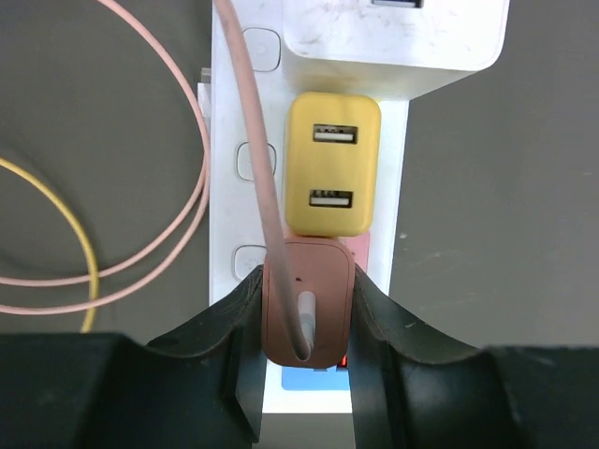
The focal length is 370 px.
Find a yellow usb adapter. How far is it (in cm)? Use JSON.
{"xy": [333, 128], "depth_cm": 10.2}
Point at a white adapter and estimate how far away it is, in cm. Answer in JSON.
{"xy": [387, 50], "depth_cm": 8.8}
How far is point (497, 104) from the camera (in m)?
0.17
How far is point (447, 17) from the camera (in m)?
0.09
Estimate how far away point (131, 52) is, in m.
0.16
